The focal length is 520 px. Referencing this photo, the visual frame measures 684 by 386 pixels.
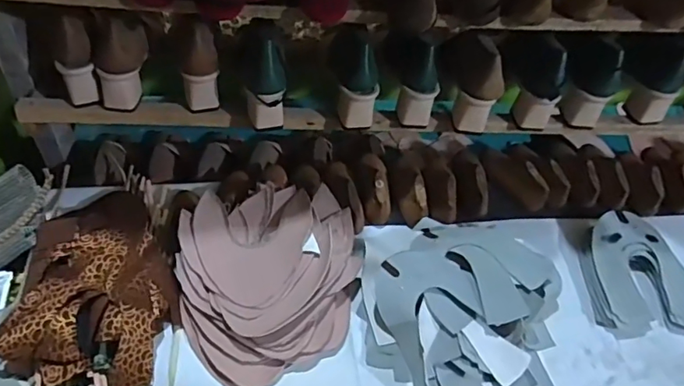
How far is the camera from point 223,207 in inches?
28.42

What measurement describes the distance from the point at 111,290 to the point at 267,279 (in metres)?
0.188

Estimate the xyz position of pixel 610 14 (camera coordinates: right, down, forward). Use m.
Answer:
(0.342, -0.229, 0.684)

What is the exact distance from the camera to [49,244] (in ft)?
2.072

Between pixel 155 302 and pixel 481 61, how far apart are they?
1.807 feet

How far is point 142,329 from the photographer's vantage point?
0.604 meters

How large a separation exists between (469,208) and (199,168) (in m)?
0.447

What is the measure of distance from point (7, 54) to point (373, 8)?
541 millimetres

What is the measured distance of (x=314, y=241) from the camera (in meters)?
0.686

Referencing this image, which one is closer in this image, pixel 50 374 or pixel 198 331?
pixel 50 374

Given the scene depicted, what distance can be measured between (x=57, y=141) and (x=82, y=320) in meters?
0.429

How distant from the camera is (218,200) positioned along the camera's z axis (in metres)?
0.725

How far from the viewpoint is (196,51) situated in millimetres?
703

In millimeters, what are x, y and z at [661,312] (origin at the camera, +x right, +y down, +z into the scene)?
(440, 165, 758)

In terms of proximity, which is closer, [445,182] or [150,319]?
[150,319]

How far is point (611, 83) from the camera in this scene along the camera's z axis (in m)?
0.790

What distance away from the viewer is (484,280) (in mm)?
700

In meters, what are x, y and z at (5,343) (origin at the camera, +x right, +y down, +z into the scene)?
(-0.367, 0.164, 0.547)

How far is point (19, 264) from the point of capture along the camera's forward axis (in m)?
0.635

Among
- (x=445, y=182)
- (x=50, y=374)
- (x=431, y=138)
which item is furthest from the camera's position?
(x=431, y=138)

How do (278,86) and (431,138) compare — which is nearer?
(278,86)

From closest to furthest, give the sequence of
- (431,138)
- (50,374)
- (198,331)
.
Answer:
1. (50,374)
2. (198,331)
3. (431,138)

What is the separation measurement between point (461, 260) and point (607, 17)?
14.35 inches
